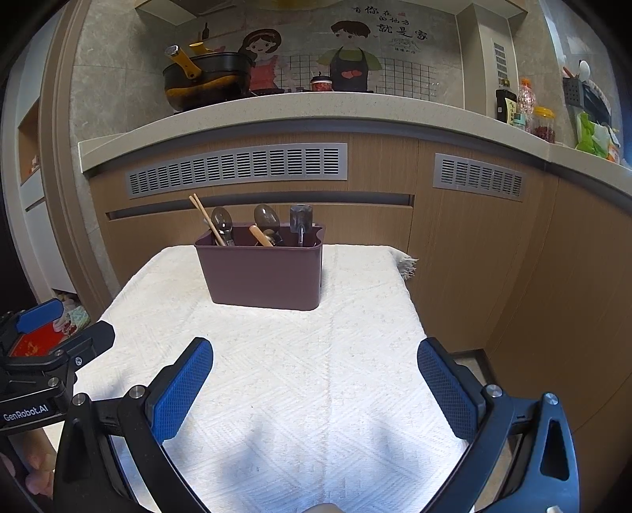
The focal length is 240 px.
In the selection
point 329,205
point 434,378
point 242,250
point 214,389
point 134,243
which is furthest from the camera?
point 134,243

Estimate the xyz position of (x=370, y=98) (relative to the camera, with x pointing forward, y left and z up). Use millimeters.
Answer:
(371, -106, 321)

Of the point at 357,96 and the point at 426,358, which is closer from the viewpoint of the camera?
the point at 426,358

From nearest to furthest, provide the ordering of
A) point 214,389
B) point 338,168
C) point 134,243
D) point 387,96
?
point 214,389, point 387,96, point 338,168, point 134,243

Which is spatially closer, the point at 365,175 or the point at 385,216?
the point at 365,175

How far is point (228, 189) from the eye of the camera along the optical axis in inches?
19.88

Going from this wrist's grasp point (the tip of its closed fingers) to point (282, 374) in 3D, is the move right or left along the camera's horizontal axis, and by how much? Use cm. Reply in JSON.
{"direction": "left", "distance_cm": 3.8}

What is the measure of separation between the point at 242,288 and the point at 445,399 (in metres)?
0.32

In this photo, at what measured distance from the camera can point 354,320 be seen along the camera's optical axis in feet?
1.10

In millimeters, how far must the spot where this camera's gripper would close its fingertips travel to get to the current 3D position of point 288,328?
205

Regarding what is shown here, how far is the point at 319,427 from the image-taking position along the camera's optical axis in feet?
0.66

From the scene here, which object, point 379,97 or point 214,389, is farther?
point 379,97

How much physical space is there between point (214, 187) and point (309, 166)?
22.3 cm

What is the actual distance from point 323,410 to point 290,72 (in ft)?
3.69

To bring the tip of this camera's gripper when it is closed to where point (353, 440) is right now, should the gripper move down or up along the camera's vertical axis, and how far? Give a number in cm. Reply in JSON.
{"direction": "down", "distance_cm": 12.7}

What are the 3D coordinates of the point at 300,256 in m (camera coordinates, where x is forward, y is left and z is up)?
(0.312, 0.018, 0.015)

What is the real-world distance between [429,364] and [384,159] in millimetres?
459

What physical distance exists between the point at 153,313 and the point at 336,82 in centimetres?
102.7

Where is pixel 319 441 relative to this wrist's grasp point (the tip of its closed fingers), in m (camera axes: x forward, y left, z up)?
(0.058, -0.003, -0.127)

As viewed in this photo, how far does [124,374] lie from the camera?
0.751ft

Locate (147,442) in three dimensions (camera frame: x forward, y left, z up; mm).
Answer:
(42, 46, -48)

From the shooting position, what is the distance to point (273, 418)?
21.0 centimetres

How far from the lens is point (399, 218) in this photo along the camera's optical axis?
0.52 m

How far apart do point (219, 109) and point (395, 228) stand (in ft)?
1.53

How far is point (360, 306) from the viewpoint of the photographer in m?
0.36

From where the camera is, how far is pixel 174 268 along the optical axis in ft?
1.53

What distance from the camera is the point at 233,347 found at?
29.2cm
